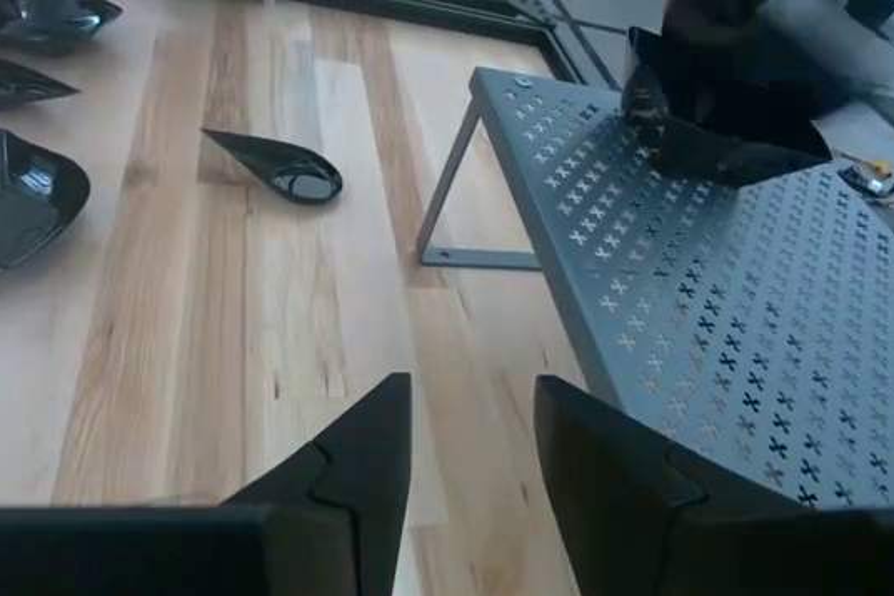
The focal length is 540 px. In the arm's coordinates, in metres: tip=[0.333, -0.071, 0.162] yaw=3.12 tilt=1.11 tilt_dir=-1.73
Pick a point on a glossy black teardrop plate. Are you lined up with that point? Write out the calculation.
Glossy black teardrop plate: pixel (276, 166)
Spot straight below the gripper: below the image
Gap right in the image ≈ -0.077 m
Gap up in the image ≈ 0.261 m
Image right, in the arm's axes = (cos(yaw), sin(yaw)) = (cos(3.12), sin(3.12)) = (-1.000, 0.022)
Image up, in the arm's axes = (-sin(yaw), cos(yaw)) = (-0.022, -1.000)
Move = gap right × image right + gap up × image up = -0.077 × (-1.000, 0.022) + 0.261 × (-0.022, -1.000) = (0.071, -0.263) m
Target = tip + move = (0.333, -0.071) + (0.071, -0.263) = (0.404, -0.334) m
Distance to move = √(0.071² + (-0.263)²) = 0.272 m
Lined up (within 0.02 m)? 0.272 ≥ 0.02, so no
